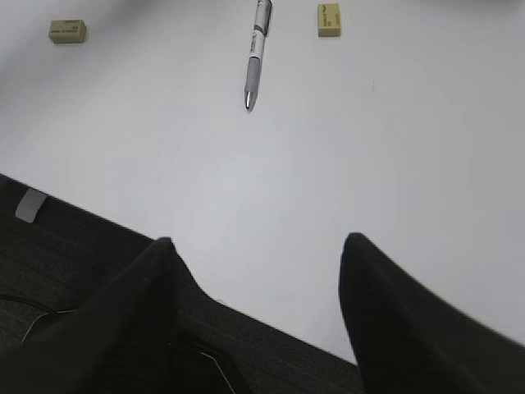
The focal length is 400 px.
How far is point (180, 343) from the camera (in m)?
0.896
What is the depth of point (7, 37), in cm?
42.8
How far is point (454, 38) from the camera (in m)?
0.398
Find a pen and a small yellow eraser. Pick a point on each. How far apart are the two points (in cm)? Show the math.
Pen: at (263, 14), depth ≈ 41.2 cm
Small yellow eraser: at (329, 14), depth ≈ 40.5 cm
Gap across the image ≈ 6.6 cm
Depth gap = 41.2 - 40.5 = 0.7 cm
Straight-line distance = √(gap across the image² + depth gap²) = √(6.6² + 0.7²) = 6.6 cm
